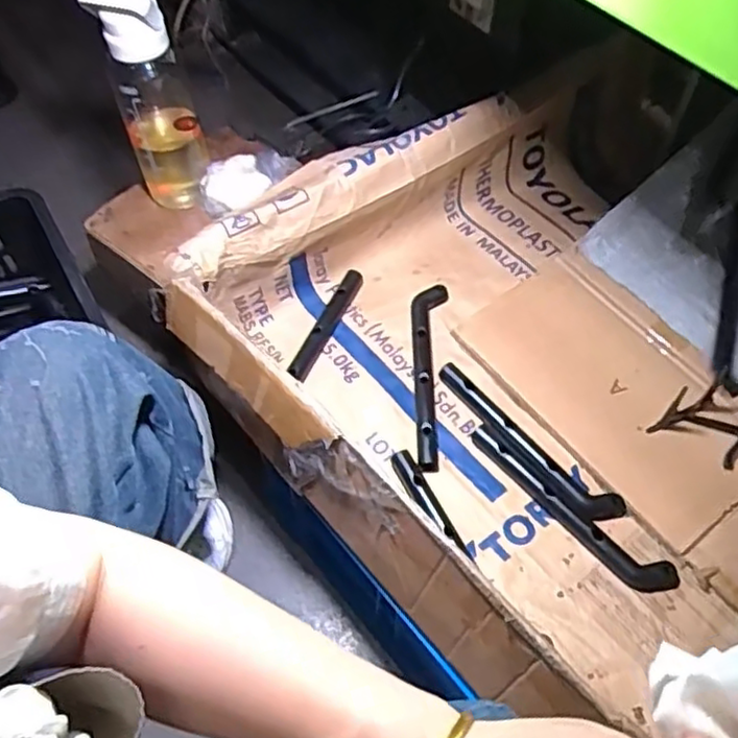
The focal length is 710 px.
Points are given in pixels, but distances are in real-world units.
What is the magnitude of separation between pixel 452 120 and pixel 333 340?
0.30 meters

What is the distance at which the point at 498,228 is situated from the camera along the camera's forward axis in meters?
0.95

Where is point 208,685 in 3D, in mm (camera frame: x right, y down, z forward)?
(-79, 155, 340)

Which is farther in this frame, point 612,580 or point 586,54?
point 586,54

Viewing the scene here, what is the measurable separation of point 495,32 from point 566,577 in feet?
2.11

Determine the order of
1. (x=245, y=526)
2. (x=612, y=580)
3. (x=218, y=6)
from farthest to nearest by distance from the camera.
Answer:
1. (x=218, y=6)
2. (x=245, y=526)
3. (x=612, y=580)

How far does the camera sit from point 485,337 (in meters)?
0.84

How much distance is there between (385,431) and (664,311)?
0.36m

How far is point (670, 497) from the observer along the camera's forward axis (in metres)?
0.74

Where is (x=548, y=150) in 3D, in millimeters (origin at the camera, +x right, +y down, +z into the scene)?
(245, -297, 972)

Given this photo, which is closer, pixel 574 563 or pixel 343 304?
pixel 574 563

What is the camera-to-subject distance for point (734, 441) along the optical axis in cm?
76.5

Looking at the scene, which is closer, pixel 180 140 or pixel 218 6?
pixel 180 140

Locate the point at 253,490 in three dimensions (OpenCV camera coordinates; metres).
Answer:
(-0.157, 0.165, 0.952)

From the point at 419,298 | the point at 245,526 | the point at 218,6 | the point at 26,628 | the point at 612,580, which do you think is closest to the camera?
the point at 26,628

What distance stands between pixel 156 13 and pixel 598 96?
0.56 metres

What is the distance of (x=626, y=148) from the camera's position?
1004 mm

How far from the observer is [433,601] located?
637 mm

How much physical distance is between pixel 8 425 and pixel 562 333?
59.2cm

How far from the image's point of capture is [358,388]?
816mm

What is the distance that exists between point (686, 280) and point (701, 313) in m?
0.05

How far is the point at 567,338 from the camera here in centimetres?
83.4

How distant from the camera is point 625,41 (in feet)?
2.94
